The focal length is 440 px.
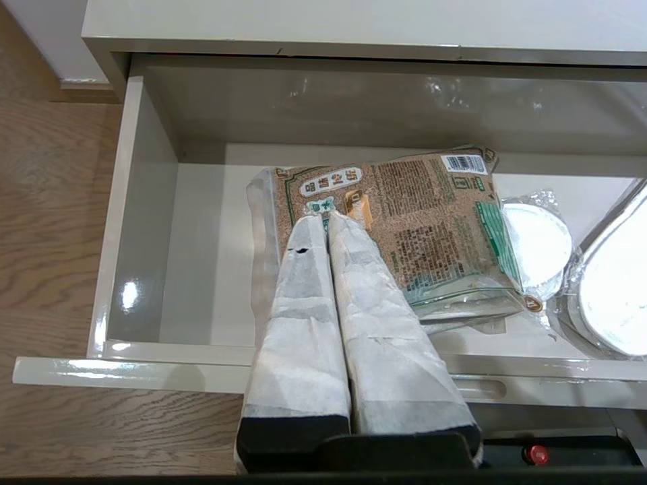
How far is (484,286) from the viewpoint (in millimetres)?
453

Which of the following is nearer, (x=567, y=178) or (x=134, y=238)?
(x=134, y=238)

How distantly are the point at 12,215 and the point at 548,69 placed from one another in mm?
1047

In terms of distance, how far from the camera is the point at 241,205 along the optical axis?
559 mm

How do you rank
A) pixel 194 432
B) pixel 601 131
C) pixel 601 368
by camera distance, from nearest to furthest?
pixel 601 368 → pixel 601 131 → pixel 194 432

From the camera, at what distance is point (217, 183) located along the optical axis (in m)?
0.565

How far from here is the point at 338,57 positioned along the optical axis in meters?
0.413

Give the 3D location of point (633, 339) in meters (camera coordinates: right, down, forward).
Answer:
(0.338, 0.107, 0.507)

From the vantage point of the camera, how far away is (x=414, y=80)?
441 mm

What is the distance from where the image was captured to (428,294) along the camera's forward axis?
46.1cm

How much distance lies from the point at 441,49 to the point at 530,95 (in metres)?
0.133

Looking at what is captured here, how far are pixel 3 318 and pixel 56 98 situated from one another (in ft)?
1.743

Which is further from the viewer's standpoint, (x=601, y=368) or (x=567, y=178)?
(x=567, y=178)

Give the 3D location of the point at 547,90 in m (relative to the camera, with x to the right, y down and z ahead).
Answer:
(0.222, -0.151, 0.459)

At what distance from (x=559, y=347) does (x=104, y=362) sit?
494 millimetres

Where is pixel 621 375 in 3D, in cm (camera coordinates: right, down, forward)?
(24.7, 11.1, 38.4)

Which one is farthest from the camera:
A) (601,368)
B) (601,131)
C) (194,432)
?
(194,432)

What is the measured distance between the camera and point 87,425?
837mm

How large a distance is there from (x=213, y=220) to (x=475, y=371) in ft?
1.131

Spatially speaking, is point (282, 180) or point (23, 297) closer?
point (282, 180)

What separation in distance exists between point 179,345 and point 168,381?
1.22 inches

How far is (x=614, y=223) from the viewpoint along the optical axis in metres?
0.551

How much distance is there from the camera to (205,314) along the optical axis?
1.675 ft
